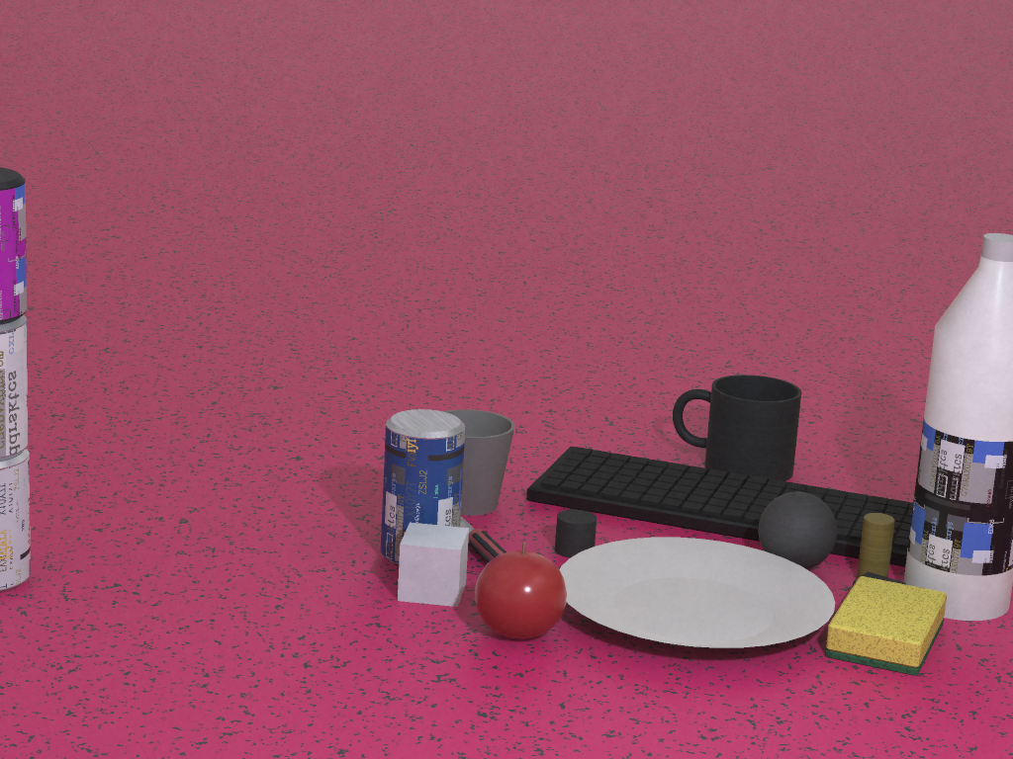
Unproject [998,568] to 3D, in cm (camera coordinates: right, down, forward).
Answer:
(40.0, 15.4, 171.5)

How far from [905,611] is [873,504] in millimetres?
270

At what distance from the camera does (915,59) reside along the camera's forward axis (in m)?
4.743

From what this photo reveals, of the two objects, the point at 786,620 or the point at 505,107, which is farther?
the point at 505,107

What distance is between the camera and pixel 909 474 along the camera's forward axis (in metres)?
2.057

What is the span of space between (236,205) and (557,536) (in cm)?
131.9

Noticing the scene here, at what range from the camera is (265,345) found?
2349 mm

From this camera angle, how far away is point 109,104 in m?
3.676

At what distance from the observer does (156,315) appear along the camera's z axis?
243.7cm

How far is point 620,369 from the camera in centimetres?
234.0

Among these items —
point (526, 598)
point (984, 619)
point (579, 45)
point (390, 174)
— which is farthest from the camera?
point (579, 45)

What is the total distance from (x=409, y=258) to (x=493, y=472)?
3.031ft

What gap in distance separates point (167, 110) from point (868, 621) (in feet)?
7.508

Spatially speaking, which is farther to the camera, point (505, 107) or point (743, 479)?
point (505, 107)

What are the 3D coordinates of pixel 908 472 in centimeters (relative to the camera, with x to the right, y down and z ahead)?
(39.3, 9.1, 206.3)

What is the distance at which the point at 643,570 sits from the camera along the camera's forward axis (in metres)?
1.765

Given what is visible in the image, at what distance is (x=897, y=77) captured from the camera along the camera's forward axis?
4.477 m
